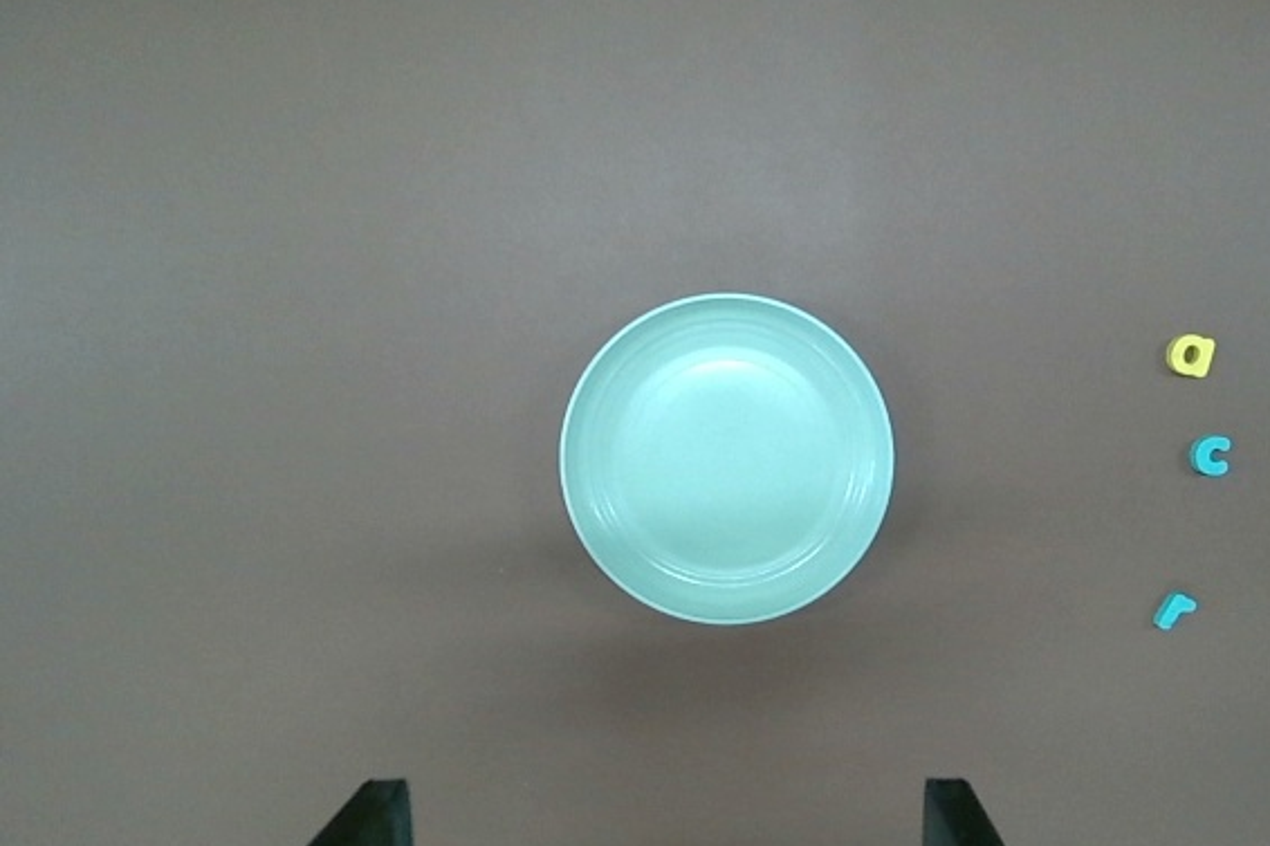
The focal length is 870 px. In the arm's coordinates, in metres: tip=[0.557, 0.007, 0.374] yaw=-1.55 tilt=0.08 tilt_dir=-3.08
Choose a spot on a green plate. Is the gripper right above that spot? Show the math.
Green plate: at (725, 447)
Going straight down, the gripper lands at: (706, 470)
Gap right in the picture ≈ 0.012 m
Gap up in the picture ≈ 0.014 m
Picture right, in the arm's axes = (cos(yaw), sin(yaw)) = (cos(-1.55), sin(-1.55)) = (0.021, -1.000)
Picture up, in the arm's axes = (-sin(yaw), cos(yaw)) = (1.000, 0.021)
Move = gap right × picture right + gap up × picture up = 0.012 × (0.021, -1.000) + 0.014 × (1.000, 0.021) = (0.014, -0.012) m
Goal = tip + move = (0.557, 0.007) + (0.014, -0.012) = (0.571, -0.005) m
Length of the move = √(0.014² + (-0.012)²) = 0.018 m
Lined up (within 0.02 m)? 0.018 < 0.02, so yes
